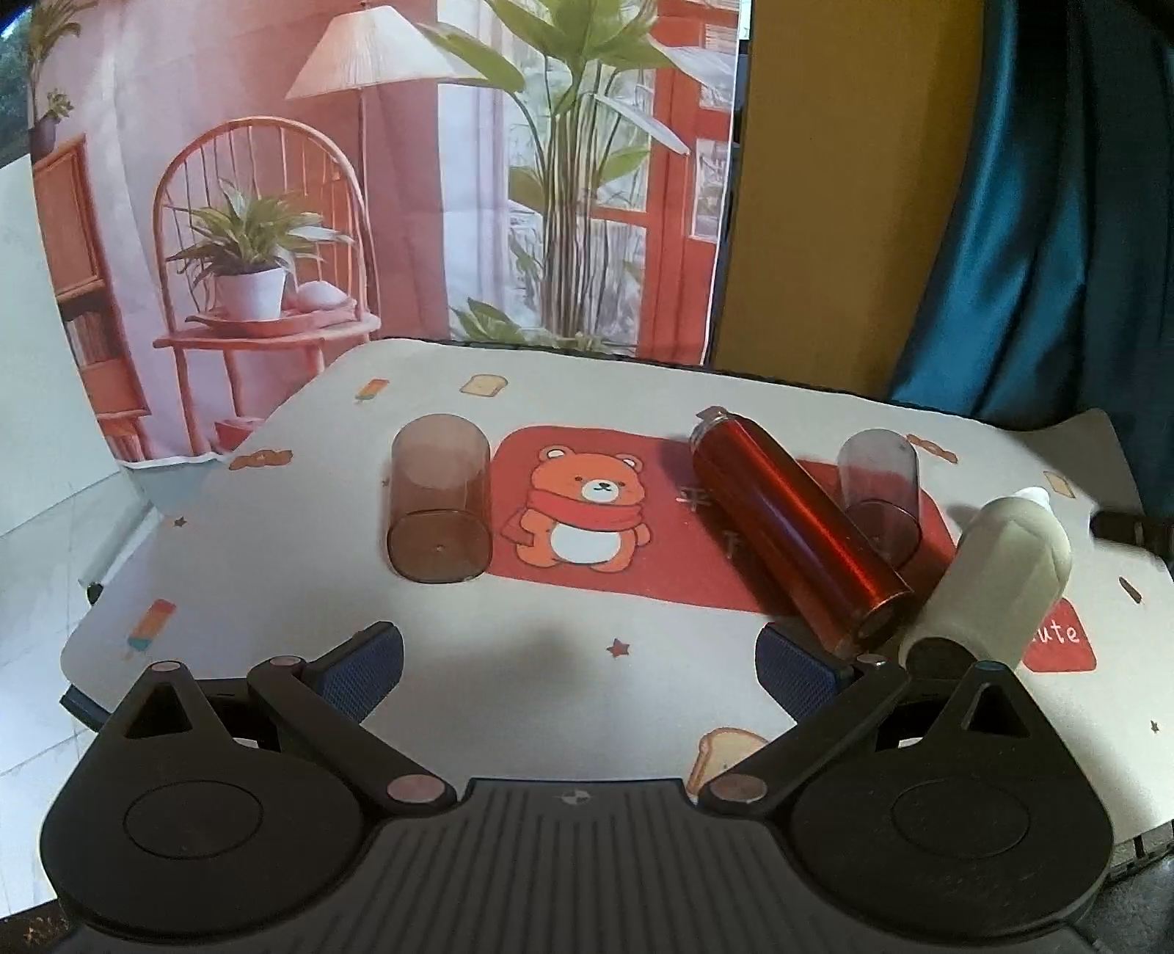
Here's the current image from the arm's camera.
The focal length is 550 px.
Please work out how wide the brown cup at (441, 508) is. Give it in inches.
roughly 2.4 in
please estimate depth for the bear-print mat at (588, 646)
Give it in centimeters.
Its depth is about 29.7 cm.
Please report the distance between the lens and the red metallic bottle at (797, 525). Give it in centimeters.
The red metallic bottle at (797, 525) sits about 31.0 cm away.
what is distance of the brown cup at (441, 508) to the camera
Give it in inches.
Close to 11.7 in.
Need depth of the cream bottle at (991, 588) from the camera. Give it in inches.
Maybe 9.3 in.
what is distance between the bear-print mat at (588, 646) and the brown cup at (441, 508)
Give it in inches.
Estimated: 4.4 in.
